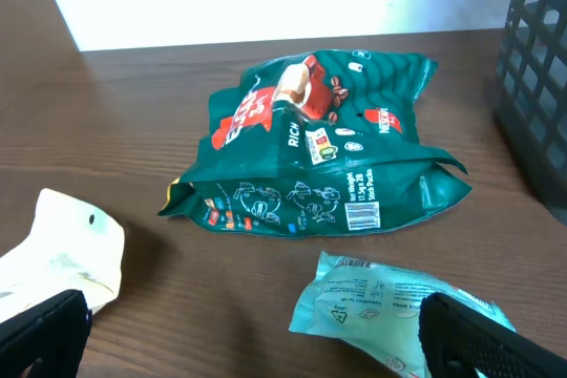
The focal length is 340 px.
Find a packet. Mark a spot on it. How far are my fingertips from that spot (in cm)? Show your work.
Where the fingertips would meet: pixel (249, 310), depth ≈ 9.5 cm
Packet: pixel (315, 166), depth ≈ 23.2 cm
Ahead = object depth − fingertip depth = 23.2 − 9.5 = 13.7 cm
Right of the fingertips ≈ 4.3 cm
Down from the fingertips ≈ -4.9 cm
Total distance = √(ahead² + right² + down²) = √(13.7² + 4.3² + (-4.9)²) = 15.2 cm
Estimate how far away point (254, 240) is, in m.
0.286
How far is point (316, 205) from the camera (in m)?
0.250
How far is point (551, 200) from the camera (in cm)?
26.2
